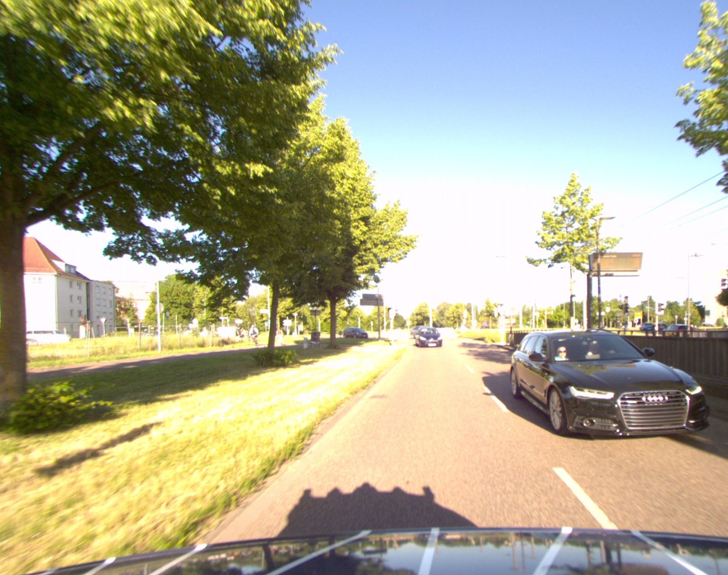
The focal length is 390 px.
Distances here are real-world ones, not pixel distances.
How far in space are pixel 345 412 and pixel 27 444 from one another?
4750 millimetres

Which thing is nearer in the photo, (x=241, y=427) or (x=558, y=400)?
(x=558, y=400)

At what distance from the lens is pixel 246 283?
13.9m

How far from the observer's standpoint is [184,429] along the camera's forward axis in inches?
269

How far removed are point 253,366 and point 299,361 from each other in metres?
2.45

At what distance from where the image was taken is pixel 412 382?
11800mm

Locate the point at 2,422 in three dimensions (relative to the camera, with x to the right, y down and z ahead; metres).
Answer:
(-5.33, 2.10, 6.82)

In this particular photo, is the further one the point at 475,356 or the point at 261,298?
the point at 261,298

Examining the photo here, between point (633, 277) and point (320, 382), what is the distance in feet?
34.2

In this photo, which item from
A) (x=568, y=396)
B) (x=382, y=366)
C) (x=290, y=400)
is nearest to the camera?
(x=568, y=396)

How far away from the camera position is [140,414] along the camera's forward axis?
8464 mm

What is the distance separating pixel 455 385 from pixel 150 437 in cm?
709

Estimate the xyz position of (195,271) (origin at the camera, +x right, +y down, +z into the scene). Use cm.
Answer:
(-671, -54, 1790)

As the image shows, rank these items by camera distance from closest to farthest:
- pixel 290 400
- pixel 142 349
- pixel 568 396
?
pixel 568 396 < pixel 290 400 < pixel 142 349

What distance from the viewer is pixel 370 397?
9.72m

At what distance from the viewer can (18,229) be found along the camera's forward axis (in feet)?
24.6

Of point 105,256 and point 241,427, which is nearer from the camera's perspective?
point 241,427

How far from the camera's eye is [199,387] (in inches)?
475

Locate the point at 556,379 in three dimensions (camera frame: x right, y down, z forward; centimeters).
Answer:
(297, 139, 544)

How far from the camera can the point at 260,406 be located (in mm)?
8131

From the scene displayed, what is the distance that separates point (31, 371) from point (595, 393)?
20.2 m

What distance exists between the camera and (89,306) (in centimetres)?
9178

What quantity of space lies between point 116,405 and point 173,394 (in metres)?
1.52
